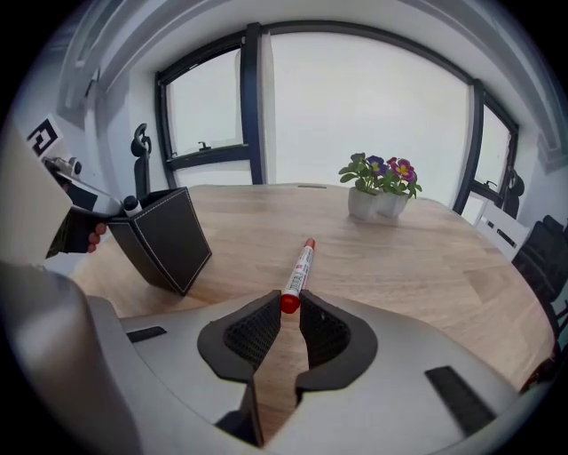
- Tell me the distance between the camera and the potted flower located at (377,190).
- It's roughly 25 cm from the lens.
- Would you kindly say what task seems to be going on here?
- The gripper seems to be picking up or holding a marker, perhaps to put it into the dark container on the table.
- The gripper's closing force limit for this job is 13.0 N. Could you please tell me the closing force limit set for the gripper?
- 13.0 N
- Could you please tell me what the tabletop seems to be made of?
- The tabletop seems to be made of light-coloured wood.
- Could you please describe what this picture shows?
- A gripper with black fingers is at a red-and-white marker over a wooden table, with a dark container on the left, potted flowers further back and large windows behind.
